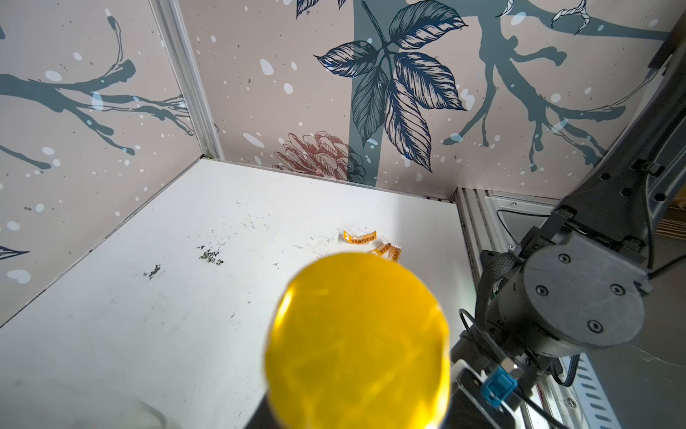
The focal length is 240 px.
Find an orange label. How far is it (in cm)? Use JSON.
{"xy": [356, 240], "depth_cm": 49.9}
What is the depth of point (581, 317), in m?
0.140
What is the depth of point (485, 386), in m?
0.133
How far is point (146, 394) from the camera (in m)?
0.305
